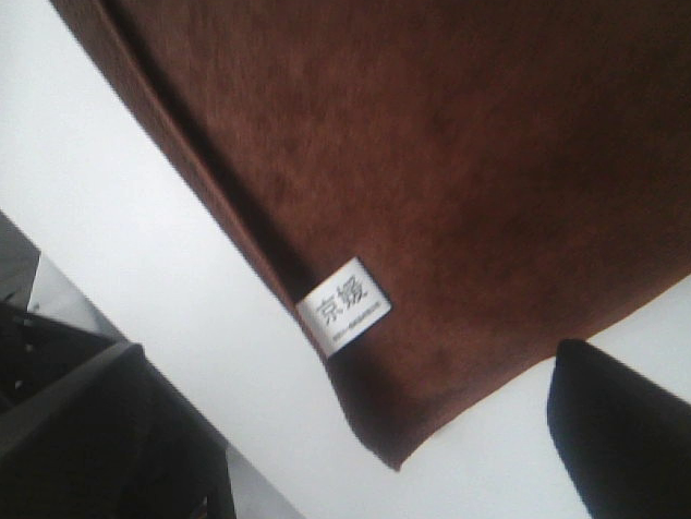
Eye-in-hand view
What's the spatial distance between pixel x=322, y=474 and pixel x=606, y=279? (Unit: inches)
Roughly 6 in
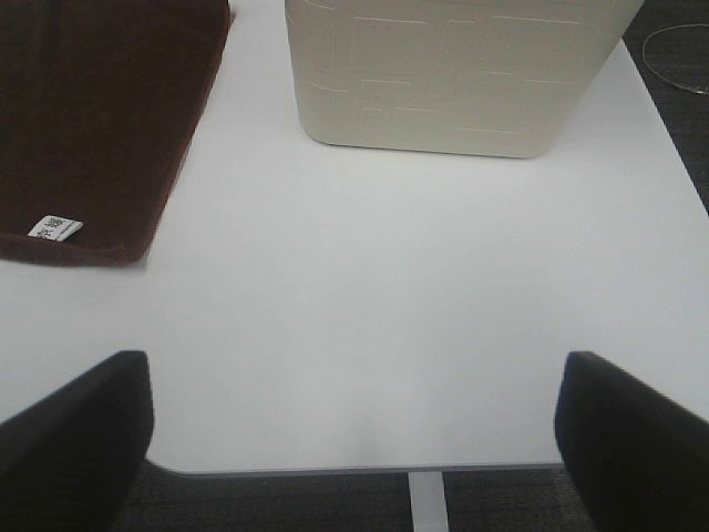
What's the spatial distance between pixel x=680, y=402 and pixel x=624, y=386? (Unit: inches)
Roughly 12 in
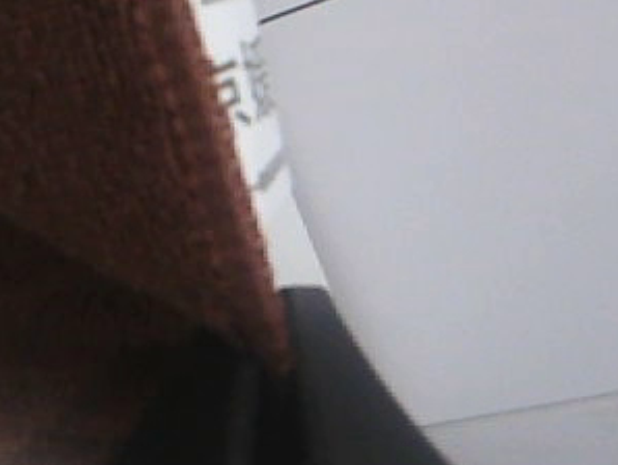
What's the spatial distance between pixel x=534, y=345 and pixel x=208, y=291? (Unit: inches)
Roughly 31 in
